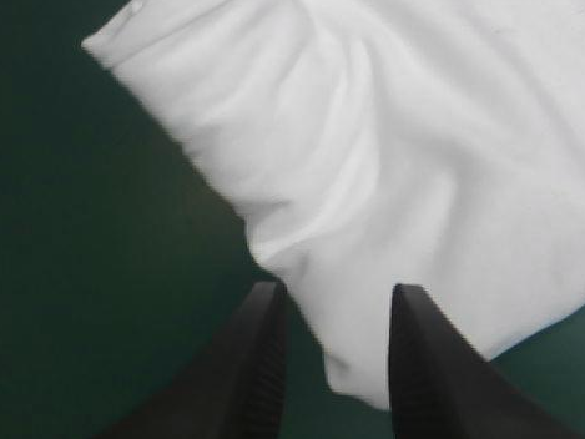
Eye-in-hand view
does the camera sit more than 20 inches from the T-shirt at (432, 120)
no
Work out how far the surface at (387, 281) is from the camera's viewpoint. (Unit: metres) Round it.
0.25 metres, roughly.
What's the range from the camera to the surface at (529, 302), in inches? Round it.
It's about 9 inches away.
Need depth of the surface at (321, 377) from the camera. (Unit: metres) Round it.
Depth: 0.25 metres.
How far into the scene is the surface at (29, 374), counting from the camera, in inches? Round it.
Roughly 12 inches from the viewpoint.
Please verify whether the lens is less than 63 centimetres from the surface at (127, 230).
yes
